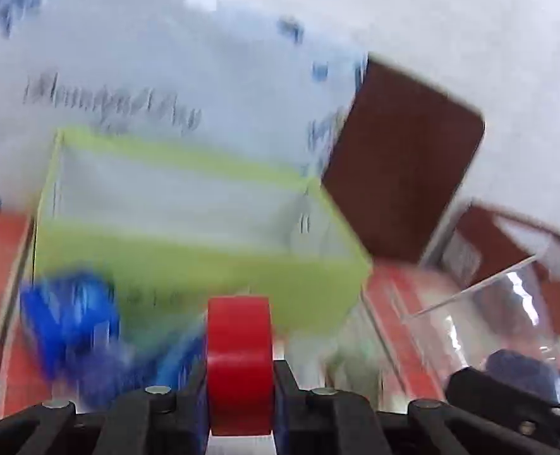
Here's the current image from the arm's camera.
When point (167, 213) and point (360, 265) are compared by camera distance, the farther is point (167, 213).
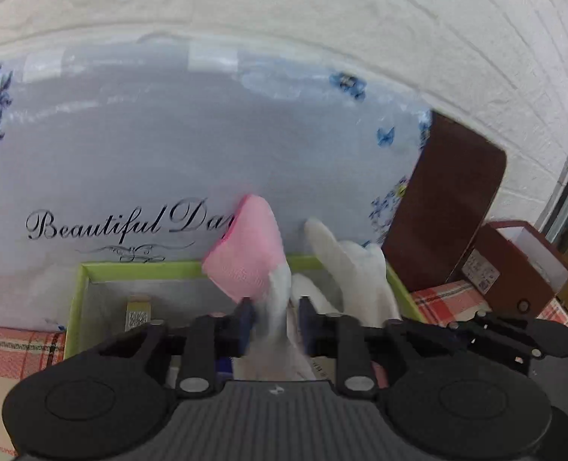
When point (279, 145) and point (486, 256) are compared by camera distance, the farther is point (486, 256).
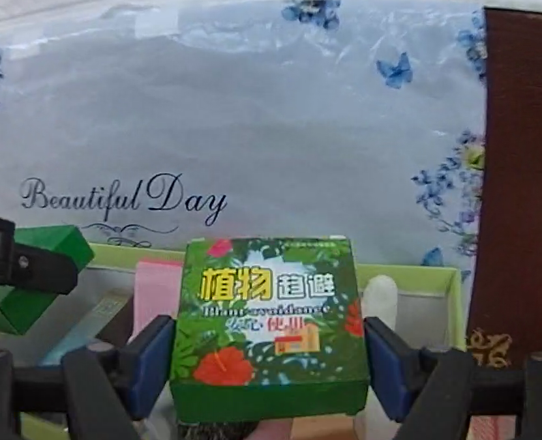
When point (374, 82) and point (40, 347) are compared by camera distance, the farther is point (40, 347).
